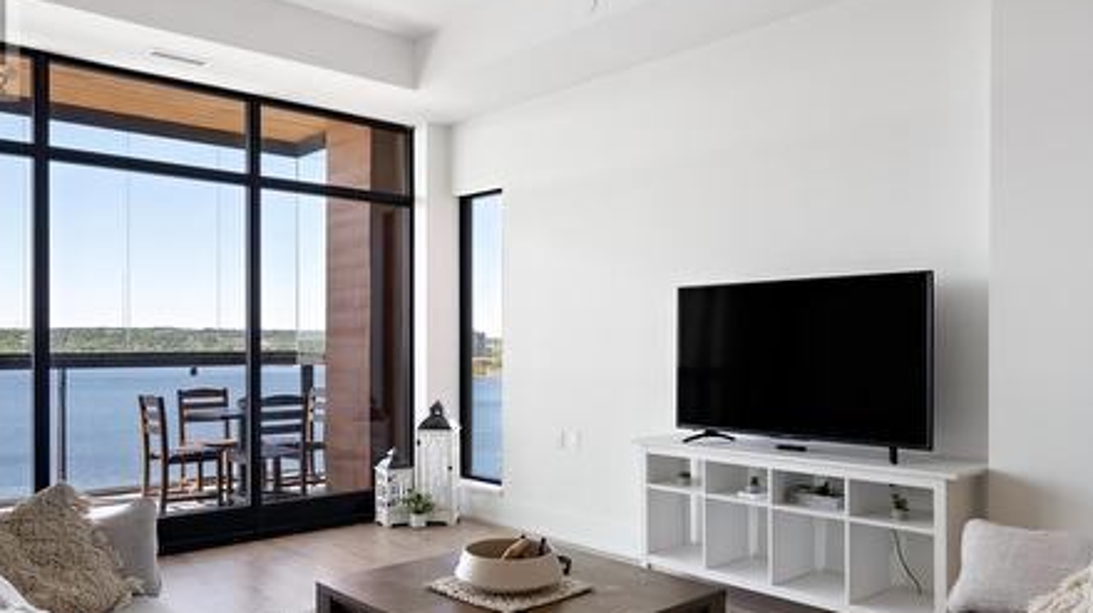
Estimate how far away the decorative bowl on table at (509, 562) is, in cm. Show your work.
Edge pixels: (454, 568), (565, 568)
Physical size ~ 32.8 cm
Size in the image = 565 - 454 = 111 px
Focal length ~ 840 px
Distance = focal length * physical size / size in the image = 840 * 32.8 / 111 = 248.2 cm
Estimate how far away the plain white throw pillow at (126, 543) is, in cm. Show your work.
Edge pixels: (141, 496), (141, 593)
Physical size ~ 29.5 cm
Size in the image = 593 - 496 = 97 px
Distance = focal length * physical size / size in the image = 840 * 29.5 / 97 = 255.5 cm
